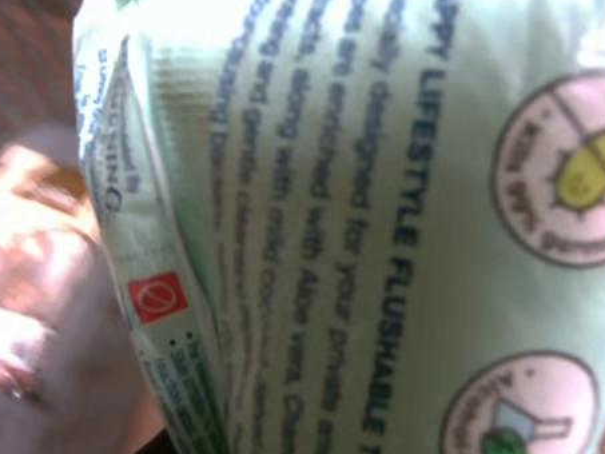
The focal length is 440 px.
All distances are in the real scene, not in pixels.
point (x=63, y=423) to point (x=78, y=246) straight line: 16.3 cm
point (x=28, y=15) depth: 52.0 cm
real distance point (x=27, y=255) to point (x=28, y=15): 30.1 cm
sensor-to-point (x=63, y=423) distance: 40.0 cm
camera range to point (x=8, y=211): 43.5 cm
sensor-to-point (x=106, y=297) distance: 43.3 cm
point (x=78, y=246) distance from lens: 42.8 cm
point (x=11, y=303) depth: 40.1 cm
